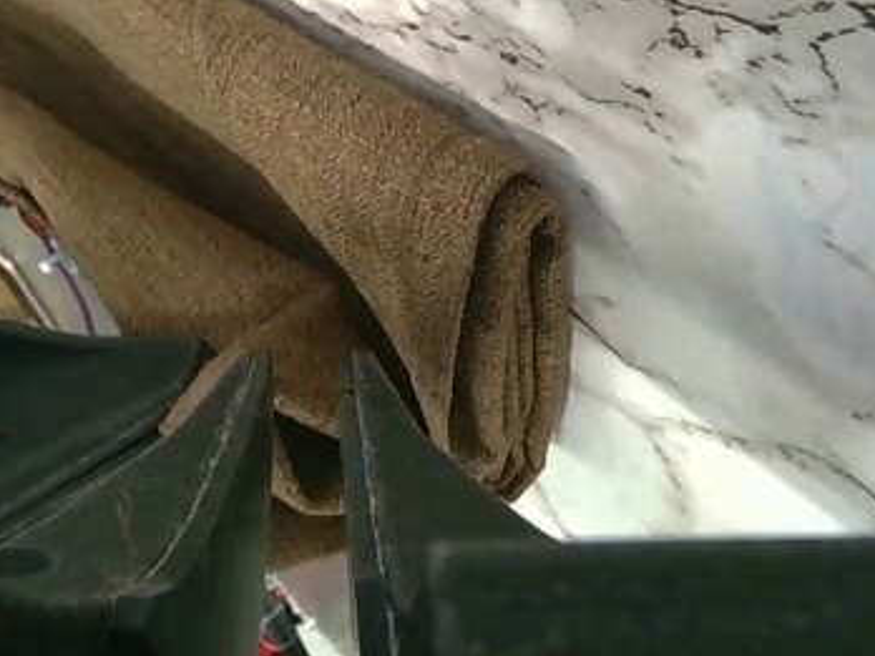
In the direction the gripper is pointing, how far off is the cloth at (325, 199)? -> 0.028 meters
Is the gripper's aim off the cloth by no more than 0.02 meters? -> yep
